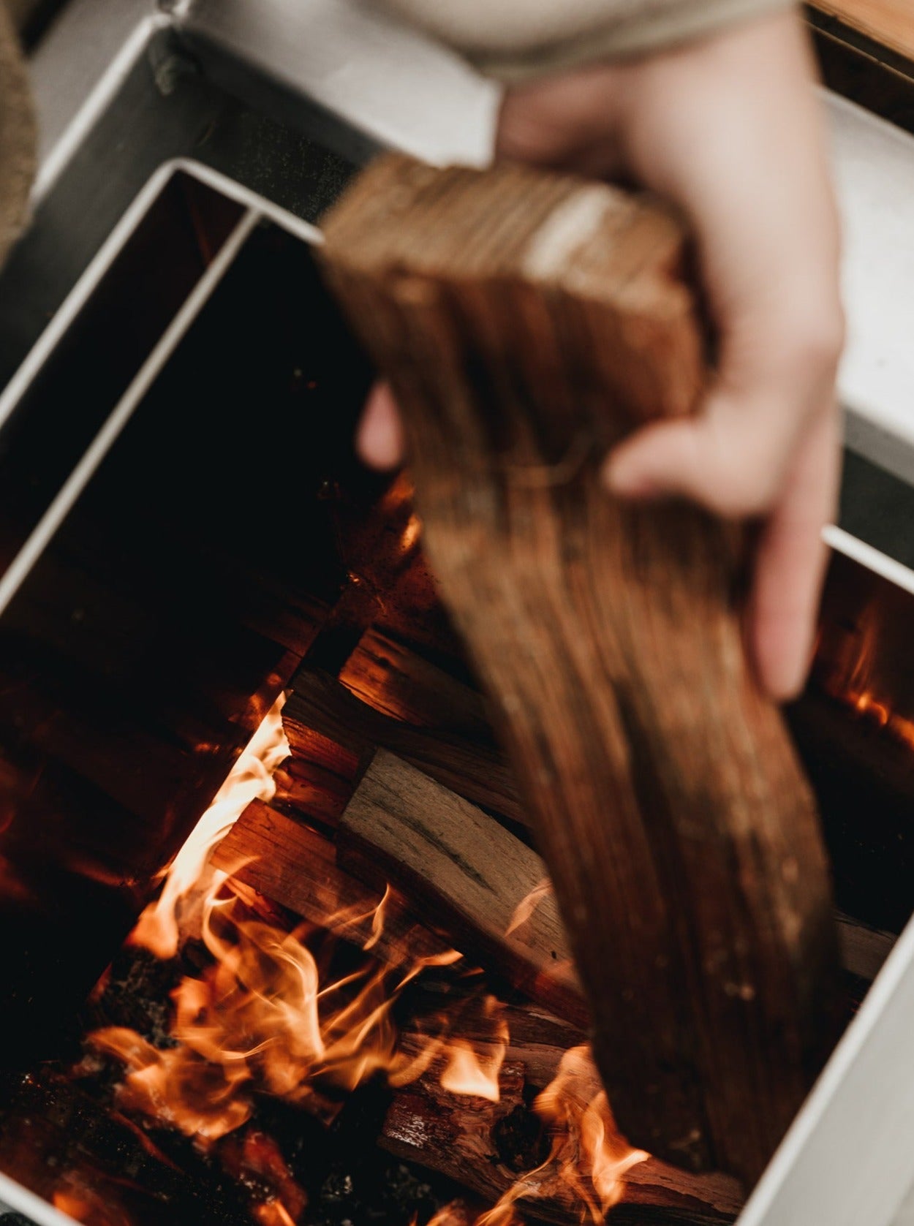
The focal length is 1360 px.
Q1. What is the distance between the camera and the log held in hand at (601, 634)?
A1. 340 millimeters.

